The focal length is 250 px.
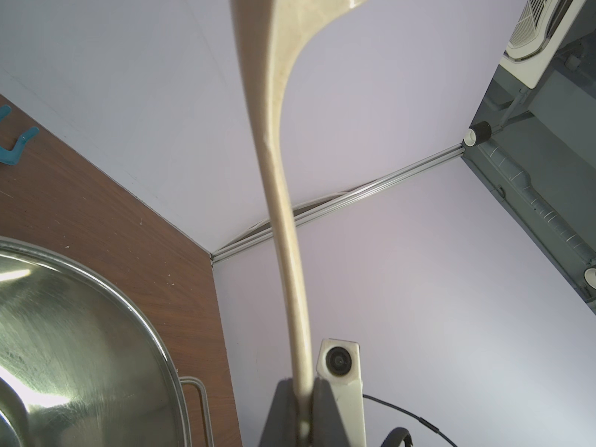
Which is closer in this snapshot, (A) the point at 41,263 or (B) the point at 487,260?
(A) the point at 41,263

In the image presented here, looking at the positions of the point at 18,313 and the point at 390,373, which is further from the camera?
the point at 390,373

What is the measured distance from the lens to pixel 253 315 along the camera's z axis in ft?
2.583

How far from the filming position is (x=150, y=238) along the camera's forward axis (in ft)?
1.989

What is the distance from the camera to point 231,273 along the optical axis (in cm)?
86.8

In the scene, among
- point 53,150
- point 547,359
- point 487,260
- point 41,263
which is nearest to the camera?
point 41,263

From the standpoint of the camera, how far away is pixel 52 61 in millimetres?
391

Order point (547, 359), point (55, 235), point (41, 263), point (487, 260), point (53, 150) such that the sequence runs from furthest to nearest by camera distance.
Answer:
point (487, 260)
point (547, 359)
point (53, 150)
point (55, 235)
point (41, 263)

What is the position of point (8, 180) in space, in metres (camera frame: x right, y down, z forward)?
(-0.404, -0.057, 0.357)

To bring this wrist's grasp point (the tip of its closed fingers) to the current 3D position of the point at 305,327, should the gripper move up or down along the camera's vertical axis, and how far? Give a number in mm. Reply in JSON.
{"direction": "up", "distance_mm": 24}

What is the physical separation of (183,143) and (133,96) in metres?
0.118

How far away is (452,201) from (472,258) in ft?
0.603

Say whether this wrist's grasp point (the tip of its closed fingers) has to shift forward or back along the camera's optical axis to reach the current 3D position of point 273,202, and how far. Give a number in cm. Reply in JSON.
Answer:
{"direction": "back", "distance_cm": 1.9}

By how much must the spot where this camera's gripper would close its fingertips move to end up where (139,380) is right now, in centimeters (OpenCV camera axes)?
(-15.6, 8.9, 14.7)

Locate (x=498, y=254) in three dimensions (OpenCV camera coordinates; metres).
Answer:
(0.576, 0.083, 0.706)

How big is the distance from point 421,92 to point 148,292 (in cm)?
80.2

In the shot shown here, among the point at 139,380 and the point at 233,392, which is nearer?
the point at 139,380

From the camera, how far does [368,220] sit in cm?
82.9

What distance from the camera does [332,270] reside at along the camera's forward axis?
777mm

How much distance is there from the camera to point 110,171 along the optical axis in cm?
54.1

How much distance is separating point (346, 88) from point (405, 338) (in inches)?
23.87

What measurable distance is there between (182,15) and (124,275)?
43.4 cm

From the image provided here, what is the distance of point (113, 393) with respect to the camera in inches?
9.43

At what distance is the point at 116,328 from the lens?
22.7cm

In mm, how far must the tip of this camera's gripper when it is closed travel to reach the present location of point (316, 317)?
661

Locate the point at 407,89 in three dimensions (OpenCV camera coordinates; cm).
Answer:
(27.9, -31.8, 64.6)

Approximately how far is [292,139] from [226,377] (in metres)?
0.612
